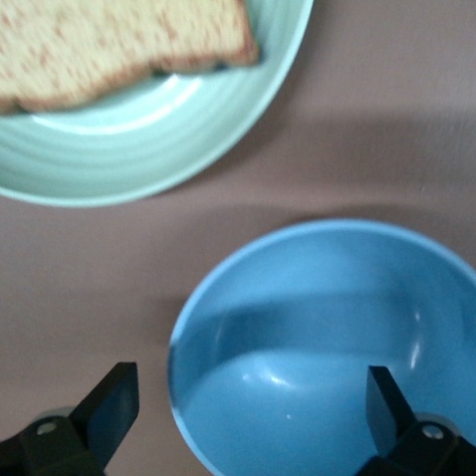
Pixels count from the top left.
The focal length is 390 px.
(1) What about the bowl @ x=354, y=335, within 30mm of the jaw tips?
Solution: No
